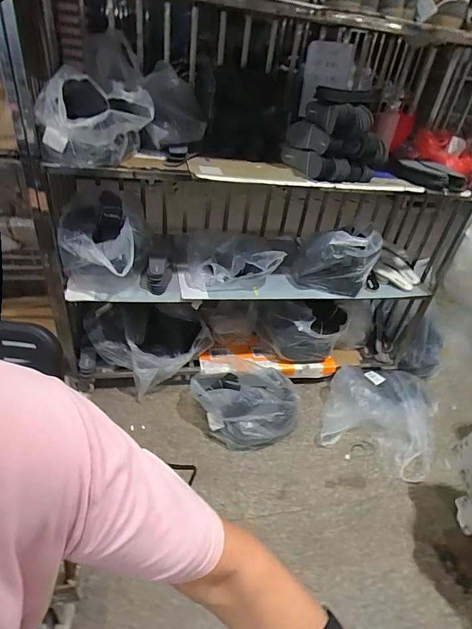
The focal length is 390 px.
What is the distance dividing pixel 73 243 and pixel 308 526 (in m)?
1.252

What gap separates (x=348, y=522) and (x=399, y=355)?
855mm

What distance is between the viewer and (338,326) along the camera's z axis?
5.787ft

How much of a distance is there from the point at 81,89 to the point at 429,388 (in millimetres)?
1839

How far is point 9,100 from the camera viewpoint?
3.174ft

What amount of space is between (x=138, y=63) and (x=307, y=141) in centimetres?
57.2

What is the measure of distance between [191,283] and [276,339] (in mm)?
491

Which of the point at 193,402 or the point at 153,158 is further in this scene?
the point at 193,402

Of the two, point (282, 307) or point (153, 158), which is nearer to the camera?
point (153, 158)

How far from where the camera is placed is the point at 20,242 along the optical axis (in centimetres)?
146.3

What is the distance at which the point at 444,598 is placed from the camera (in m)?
1.237

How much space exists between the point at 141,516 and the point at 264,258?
1.234m

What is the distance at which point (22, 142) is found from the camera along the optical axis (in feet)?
3.419

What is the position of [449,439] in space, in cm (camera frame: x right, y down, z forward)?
(94.0, 55.1, 171.4)

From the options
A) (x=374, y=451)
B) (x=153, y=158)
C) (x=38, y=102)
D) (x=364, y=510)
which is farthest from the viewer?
(x=374, y=451)

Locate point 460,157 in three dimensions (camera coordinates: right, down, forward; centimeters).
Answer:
(84.9, -59.3, 147.0)

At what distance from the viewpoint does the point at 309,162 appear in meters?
1.307

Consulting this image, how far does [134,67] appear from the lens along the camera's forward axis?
46.02 inches

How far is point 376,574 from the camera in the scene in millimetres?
1268

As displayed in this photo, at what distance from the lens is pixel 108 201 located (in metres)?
1.426

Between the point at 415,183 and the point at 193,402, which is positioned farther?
the point at 193,402

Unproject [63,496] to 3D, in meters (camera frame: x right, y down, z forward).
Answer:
(-0.096, 0.102, 0.217)

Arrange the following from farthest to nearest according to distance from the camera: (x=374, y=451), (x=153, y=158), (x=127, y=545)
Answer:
(x=374, y=451) > (x=153, y=158) > (x=127, y=545)
